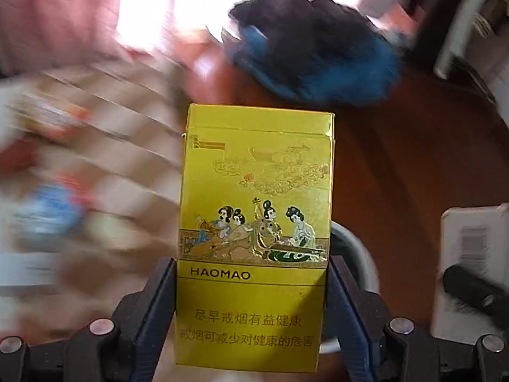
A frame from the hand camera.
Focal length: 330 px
Give your best guess for how wide the yellow cigarette pack is.
5.3cm.
Along the viewing direction, how far away is the yellow cigarette pack?
11.0cm.
